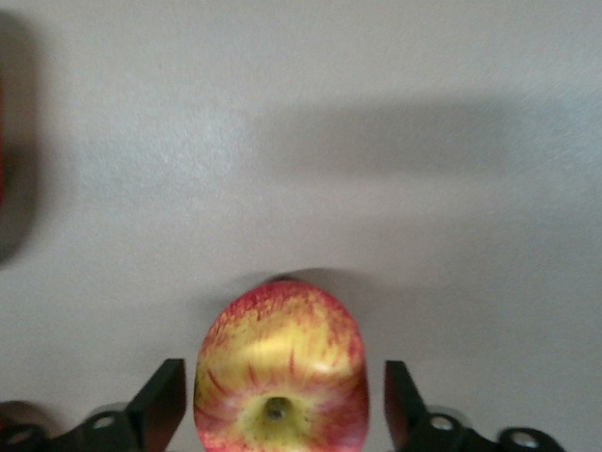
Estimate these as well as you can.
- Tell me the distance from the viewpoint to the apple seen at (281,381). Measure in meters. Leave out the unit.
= 0.133
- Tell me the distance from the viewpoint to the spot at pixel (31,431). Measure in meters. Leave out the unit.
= 0.103
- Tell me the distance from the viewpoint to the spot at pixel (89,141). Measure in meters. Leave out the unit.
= 0.187
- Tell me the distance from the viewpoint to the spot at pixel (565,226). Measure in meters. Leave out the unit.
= 0.180
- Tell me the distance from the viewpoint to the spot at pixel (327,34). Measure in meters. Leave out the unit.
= 0.172
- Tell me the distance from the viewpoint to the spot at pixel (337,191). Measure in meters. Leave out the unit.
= 0.184
